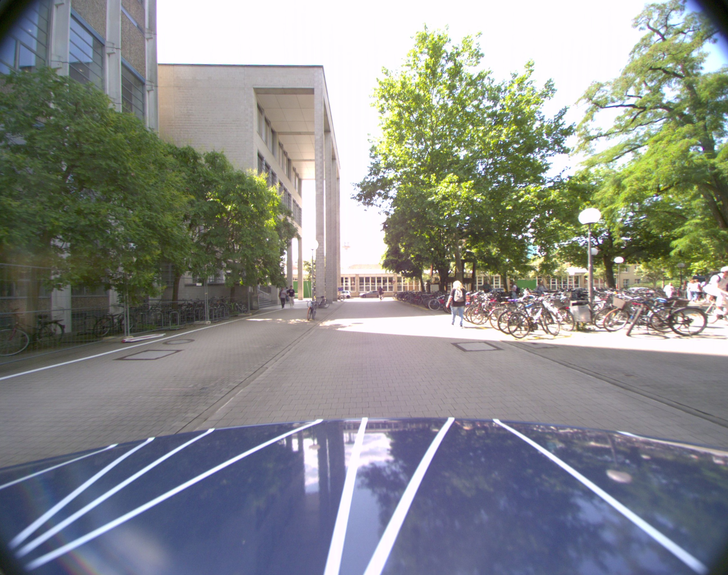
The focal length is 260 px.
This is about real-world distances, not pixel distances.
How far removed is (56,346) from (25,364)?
1990 mm

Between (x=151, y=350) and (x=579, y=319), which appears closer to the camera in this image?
(x=151, y=350)

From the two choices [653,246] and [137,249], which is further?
[653,246]

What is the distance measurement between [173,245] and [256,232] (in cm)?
370

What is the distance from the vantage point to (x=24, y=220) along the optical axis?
5.15 metres

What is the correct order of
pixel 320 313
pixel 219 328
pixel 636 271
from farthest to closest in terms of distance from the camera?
pixel 636 271
pixel 320 313
pixel 219 328

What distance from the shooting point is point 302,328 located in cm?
1080

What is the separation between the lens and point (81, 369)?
5369 millimetres

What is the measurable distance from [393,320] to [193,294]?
54.6ft

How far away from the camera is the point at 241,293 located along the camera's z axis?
1986cm

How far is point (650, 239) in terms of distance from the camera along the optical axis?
28.0 metres

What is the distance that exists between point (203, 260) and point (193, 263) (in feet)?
2.16

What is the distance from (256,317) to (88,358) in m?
8.72

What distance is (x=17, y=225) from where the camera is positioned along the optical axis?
4.94m

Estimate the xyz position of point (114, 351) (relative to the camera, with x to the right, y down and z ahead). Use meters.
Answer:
(-6.67, 1.63, 6.80)

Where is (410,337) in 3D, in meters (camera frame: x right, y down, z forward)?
(1.44, 1.51, 8.20)

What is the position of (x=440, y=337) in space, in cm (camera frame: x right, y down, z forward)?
(233, 146, 792)

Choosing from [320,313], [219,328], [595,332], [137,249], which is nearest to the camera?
[137,249]

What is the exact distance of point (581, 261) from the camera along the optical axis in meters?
35.5

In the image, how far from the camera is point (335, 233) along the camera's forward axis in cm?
3083

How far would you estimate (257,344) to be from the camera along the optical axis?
24.9 feet

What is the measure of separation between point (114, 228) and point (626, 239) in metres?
42.3

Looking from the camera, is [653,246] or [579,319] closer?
[579,319]
